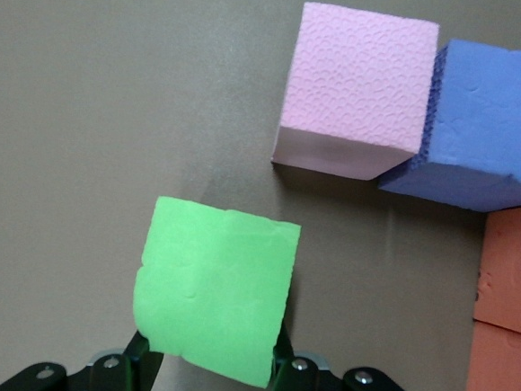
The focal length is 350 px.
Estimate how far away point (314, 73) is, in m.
0.15
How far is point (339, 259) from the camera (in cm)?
20.0
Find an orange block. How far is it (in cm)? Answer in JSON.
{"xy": [498, 306], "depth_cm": 17.4}
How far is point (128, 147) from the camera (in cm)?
21.5
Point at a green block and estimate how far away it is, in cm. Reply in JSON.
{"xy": [214, 277], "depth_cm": 13.0}
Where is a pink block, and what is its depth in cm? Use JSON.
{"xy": [362, 70], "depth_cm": 14.9}
